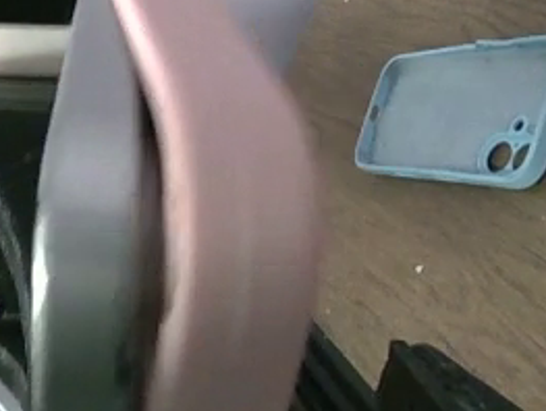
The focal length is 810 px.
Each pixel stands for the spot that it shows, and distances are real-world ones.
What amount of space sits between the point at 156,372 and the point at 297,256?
0.01 m

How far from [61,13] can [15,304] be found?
70 millimetres

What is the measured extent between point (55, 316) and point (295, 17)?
0.71m

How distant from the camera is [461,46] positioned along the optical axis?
466 millimetres

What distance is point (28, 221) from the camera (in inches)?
6.21

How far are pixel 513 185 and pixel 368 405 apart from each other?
144 millimetres

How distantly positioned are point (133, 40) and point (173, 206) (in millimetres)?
23

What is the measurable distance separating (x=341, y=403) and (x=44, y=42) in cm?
34.4

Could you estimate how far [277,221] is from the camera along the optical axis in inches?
2.63

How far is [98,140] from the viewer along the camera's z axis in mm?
70

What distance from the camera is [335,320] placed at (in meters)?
0.52

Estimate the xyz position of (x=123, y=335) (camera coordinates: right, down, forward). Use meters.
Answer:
(-0.012, 0.010, 0.065)

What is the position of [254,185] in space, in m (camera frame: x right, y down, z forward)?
(-0.002, -0.002, 0.067)

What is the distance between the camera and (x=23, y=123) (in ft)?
0.58

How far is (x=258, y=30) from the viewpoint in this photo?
0.74 metres

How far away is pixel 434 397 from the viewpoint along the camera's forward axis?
8.6 centimetres

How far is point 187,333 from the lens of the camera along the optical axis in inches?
2.58

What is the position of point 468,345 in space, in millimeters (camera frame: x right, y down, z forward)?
(89, 64, 411)
